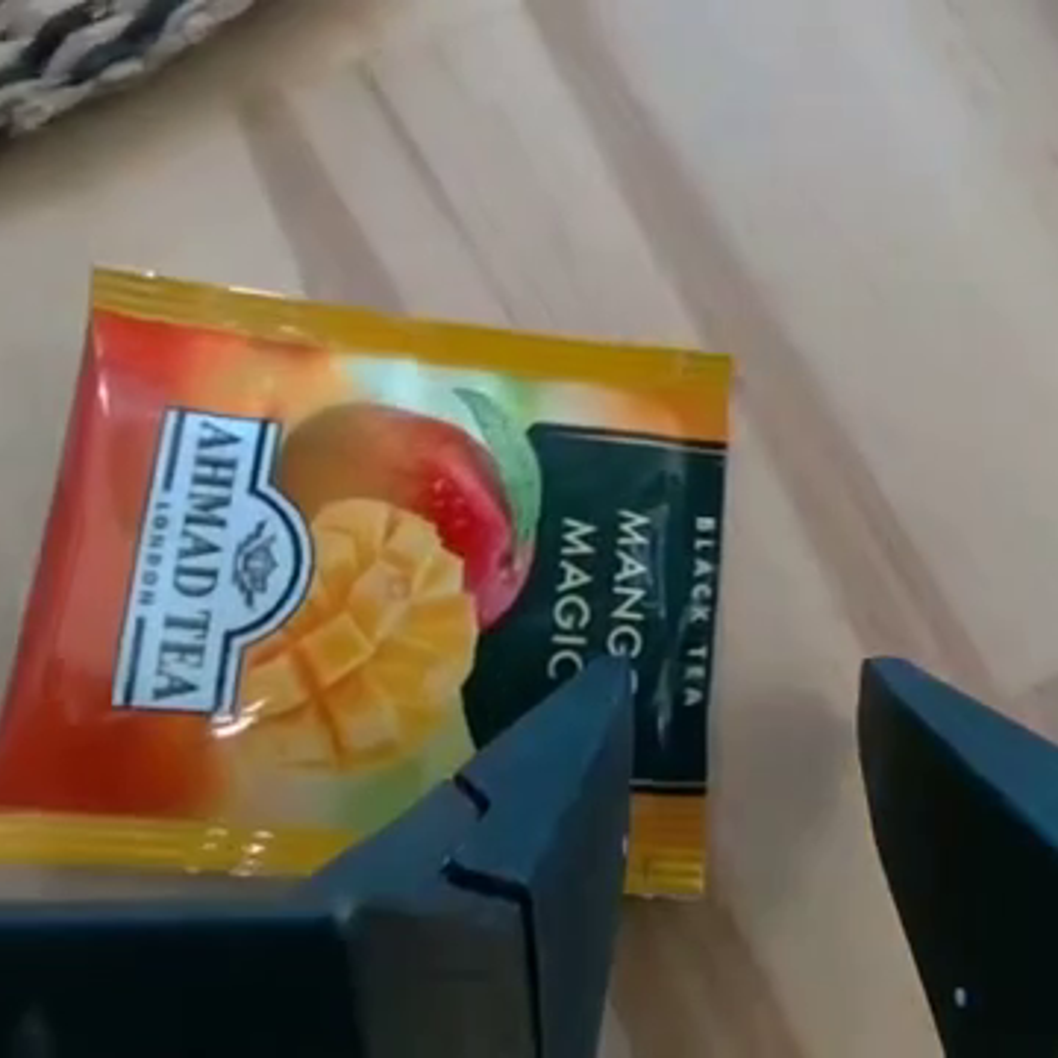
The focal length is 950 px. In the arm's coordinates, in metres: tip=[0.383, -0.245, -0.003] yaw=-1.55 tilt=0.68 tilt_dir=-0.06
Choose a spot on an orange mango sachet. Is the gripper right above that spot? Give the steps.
Orange mango sachet: at (348, 601)
Where the gripper would land: (761, 698)
Gap right in the image: about -0.046 m
Gap up in the image: about 0.009 m
Image right, in the arm's axes = (cos(yaw), sin(yaw)) = (cos(-1.55), sin(-1.55)) = (0.021, -1.000)
Image up, in the arm's axes = (-sin(yaw), cos(yaw)) = (1.000, 0.021)
Move = gap right * image right + gap up * image up = -0.046 * (0.021, -1.000) + 0.009 * (1.000, 0.021) = (0.008, 0.046) m
Target = tip + move = (0.383, -0.245) + (0.008, 0.046) = (0.391, -0.199) m
Length of the move = sqrt(0.008^2 + 0.046^2) = 0.047 m
Lined up (within 0.02 m)? 0.047 >= 0.02, so no
